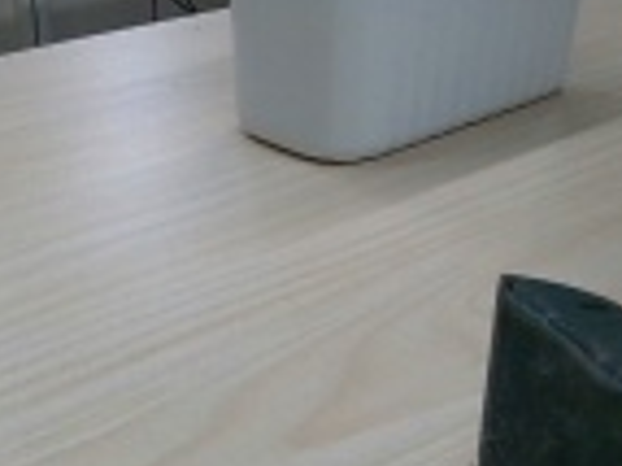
0.75 m — is pixel [593, 115] closer than that to the camera? Yes
If I'm looking through this camera, how far away is pixel [123, 185]? Use a full sentence. The camera sees pixel [123, 185] at a depth of 0.334 m.
What's the depth of pixel [210, 428] in this frame? Use a full sentence. Along the camera's viewing axis, pixel [210, 428] is 0.212 m out.
Check whether the distance from the camera to pixel [84, 185] exceeds 0.2 m. Yes
How far away does pixel [554, 185] sit from the point where this was shot? Use a full sentence. The estimated depth of pixel [554, 185] from the camera is 0.341 m.
